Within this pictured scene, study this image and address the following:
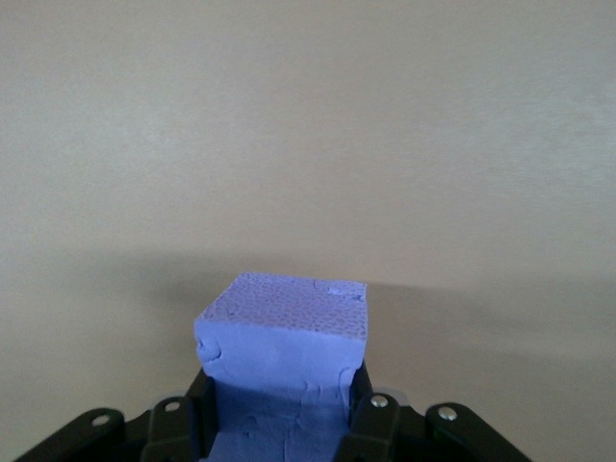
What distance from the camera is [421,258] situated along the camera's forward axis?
242 mm

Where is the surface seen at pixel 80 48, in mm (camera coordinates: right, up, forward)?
(-170, 136, 272)

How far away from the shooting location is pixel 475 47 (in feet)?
0.744

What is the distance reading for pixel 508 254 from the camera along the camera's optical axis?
0.764 feet

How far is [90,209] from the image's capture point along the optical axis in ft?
0.924

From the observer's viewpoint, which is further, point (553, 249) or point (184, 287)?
point (184, 287)

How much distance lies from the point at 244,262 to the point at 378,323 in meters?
0.102

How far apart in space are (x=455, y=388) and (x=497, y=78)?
19.9cm

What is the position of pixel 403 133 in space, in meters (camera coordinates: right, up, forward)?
(0.060, 0.064, 0.238)

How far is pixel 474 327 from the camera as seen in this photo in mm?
240

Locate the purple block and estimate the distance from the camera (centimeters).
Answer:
(284, 337), 12.4 centimeters

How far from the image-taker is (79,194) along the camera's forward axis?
28.2 cm

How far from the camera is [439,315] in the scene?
0.798 ft

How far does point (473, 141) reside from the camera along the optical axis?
0.231 m

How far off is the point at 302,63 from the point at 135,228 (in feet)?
0.555

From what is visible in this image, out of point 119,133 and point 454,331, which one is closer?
point 454,331

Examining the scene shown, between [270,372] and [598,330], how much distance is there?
21.6cm

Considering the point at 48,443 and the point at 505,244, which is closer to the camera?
the point at 48,443
